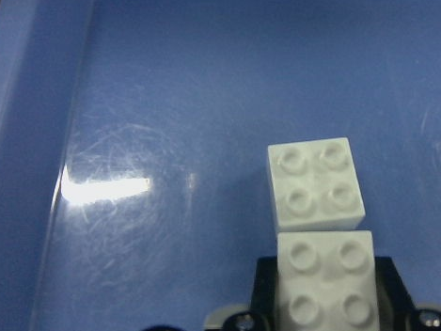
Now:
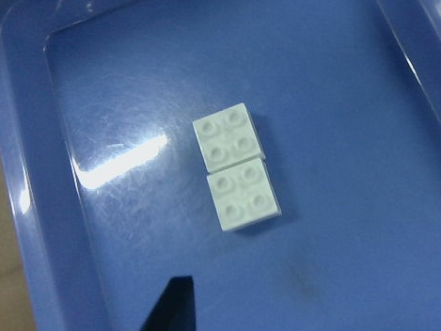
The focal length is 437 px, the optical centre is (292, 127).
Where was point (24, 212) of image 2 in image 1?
out of view
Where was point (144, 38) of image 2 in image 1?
[227, 16]
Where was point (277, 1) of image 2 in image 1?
[405, 34]
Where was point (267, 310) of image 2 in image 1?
out of view
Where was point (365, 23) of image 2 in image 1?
out of view
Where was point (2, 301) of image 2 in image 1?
out of view
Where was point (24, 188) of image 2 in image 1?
out of view
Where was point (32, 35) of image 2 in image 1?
out of view
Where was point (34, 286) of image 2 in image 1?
out of view
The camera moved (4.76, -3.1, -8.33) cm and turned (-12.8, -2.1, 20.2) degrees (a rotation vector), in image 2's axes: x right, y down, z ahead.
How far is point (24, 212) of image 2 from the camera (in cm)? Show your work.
Same point in image 1: out of view, so can't triangulate
Depth by eye ≈ 23.6 cm
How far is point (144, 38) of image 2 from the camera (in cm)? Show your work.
Same point in image 1: (227, 16)
Lens distortion: small
Corrected for the turn = (227, 16) rotated by (12.8, 2.1, -20.2) degrees = (184, -63)
Parallax in y = -63 - 38 = -101 px
Pixels from centre = -63 - 127 = -190 px
Depth = (focal length × move down - pixels from centre × move ahead) / parallax = (437 × (-3.1) - (-190) × (-8.33)) / (-101) = (-1354.7 - 1582.7) / (-101) = -2937.4 / (-101) = 29.1 cm
